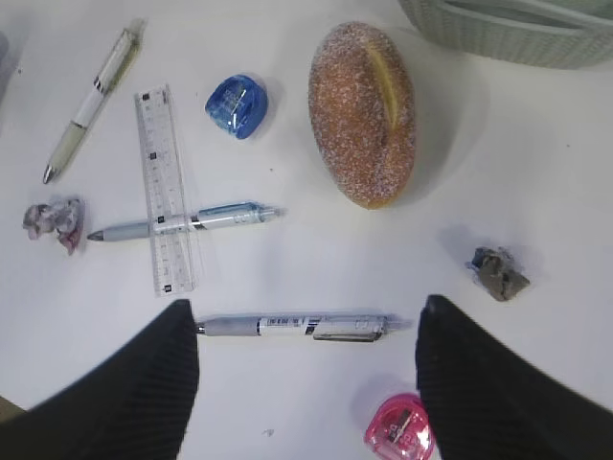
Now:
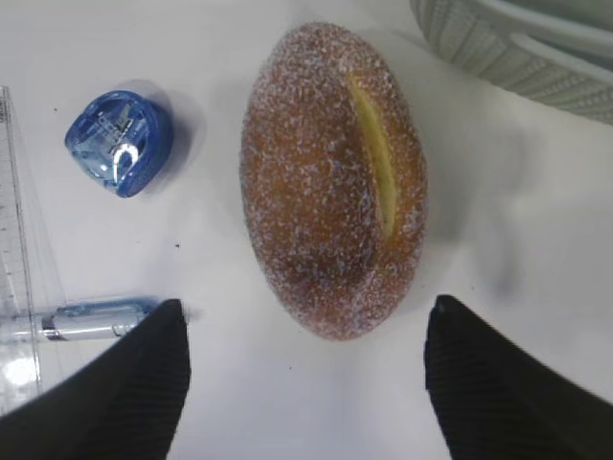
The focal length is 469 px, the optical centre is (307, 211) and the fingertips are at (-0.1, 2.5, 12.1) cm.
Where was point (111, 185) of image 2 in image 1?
[232, 132]
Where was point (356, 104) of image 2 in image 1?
[370, 56]
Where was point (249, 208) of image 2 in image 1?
[314, 117]
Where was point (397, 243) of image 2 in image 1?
[398, 130]
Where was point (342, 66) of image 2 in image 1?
[362, 40]
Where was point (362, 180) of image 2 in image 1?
[375, 94]
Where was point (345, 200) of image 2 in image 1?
[365, 104]
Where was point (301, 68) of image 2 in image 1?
[339, 41]
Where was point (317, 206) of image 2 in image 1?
[350, 108]
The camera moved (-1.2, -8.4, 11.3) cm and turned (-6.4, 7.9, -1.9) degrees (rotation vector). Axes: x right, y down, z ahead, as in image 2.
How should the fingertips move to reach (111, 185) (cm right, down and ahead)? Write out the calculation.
In image 1: (232, 132)
Lens distortion: small
Corrected for the turn = (232, 132) rotated by (6.4, -7.9, 1.9) degrees = (164, 70)
Parallax in y = 70 − 185 = -115 px
Pixels from centre = 70 − 211 = -141 px
Depth = (focal length × move down − pixels from centre × move ahead) / parallax = (469 × (-8.4) − (-141) × 11.3) / (-115) = (-3939.6 − (-1593.3)) / (-115) = -2346.3 / (-115) = 20.4 cm
Right of the camera = (x − centre x) × depth / focal length = (111 − 307) × 20.4 / 469 = -8.5 cm
Down from the camera = (y − centre y) × depth / focal length = (185 − 211) × 20.4 / 469 = -1.1 cm
From the fingertips = (right, down, depth) − fingertips = (-8.5, -1.1, 20.4) − (-0.1, 2.5, 12.1) = (-8.4, -3.6, 8.3) cm
Would closing now pinch that exact spot? no
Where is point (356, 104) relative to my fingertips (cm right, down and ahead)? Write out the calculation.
In image 1: (370, 56)
Lens distortion: small
Corrected for the turn = (370, 56) rotated by (6.4, -7.9, 1.9) degrees = (312, -2)
Parallax in y = -2 − 104 = -106 px
Pixels from centre = -2 − 211 = -213 px
Depth = (focal length × move down − pixels from centre × move ahead) / parallax = (469 × (-8.4) − (-213) × 11.3) / (-106) = (-3939.6 − (-2406.9)) / (-106) = -1532.7 / (-106) = 14.5 cm
Right of the camera = (x − centre x) × depth / focal length = (356 − 307) × 14.5 / 469 = 1.5 cm
Down from the camera = (y − centre y) × depth / focal length = (104 − 211) × 14.5 / 469 = -3.3 cm
From the fingertips = (right, down, depth) − fingertips = (1.5, -3.3, 14.5) − (-0.1, 2.5, 12.1) = (1.6, -5.8, 2.4) cm
Would closing now pinch that exact spot? no
